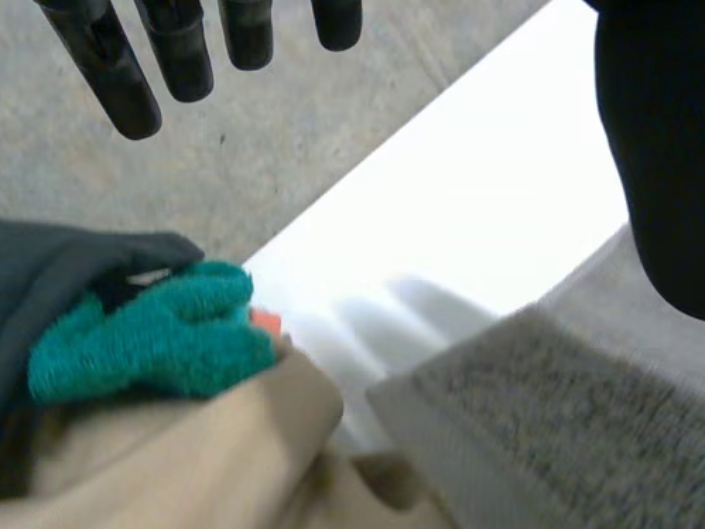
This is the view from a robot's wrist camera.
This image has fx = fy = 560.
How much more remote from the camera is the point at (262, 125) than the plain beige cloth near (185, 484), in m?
0.364 metres
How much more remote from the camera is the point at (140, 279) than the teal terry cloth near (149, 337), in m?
0.096 metres
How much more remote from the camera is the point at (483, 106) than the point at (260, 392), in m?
0.265 metres
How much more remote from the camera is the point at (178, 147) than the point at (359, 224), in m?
0.085 metres
